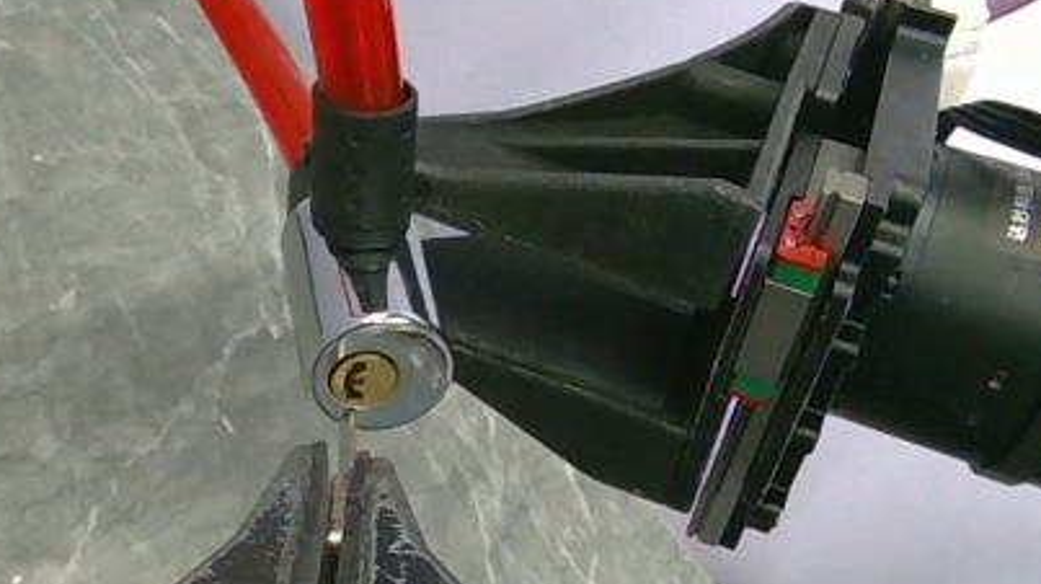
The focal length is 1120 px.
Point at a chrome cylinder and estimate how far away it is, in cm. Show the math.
Location: (370, 350)
Edges: (293, 326), (432, 298)
Span in pixels = √((432 - 293)² + (326 - 298)²) = 142 px
Real span ≈ 2.3 cm
Depth = focal length · real span / span in pixels = 1120 · 2.3 / 142 = 18.1 cm
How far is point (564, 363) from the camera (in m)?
0.208
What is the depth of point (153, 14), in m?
0.658
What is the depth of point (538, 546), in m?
0.562
